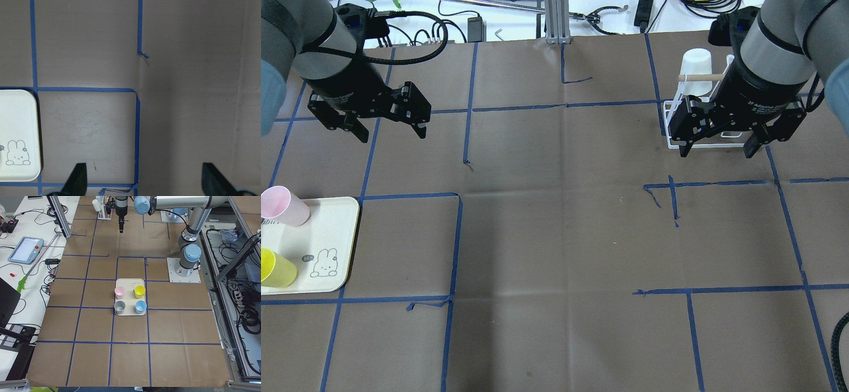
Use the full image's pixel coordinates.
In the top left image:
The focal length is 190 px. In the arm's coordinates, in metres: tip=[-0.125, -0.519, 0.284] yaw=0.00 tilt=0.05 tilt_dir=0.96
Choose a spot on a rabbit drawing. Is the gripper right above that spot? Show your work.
Rabbit drawing: at (16, 153)
Going straight down, the gripper lands at: (134, 113)
Error right in the picture ≈ -0.287 m
Error up in the picture ≈ -0.091 m
Picture right, in the arm's axes = (cos(yaw), sin(yaw)) = (cos(0.00), sin(0.00)) = (1.000, 0.000)
Picture up, in the arm's axes = (-sin(yaw), cos(yaw)) = (0.000, 1.000)
Move = error right * picture right + error up * picture up = -0.287 * (1.000, 0.000) + (-0.091) * (0.000, 1.000) = (-0.287, -0.091) m
New position = tip + move = (-0.125, -0.519) + (-0.287, -0.091) = (-0.412, -0.610) m
Distance to move = sqrt((-0.287)^2 + (-0.091)^2) = 0.301 m
Lined up (within 0.02 m)? 0.301 >= 0.02, so no
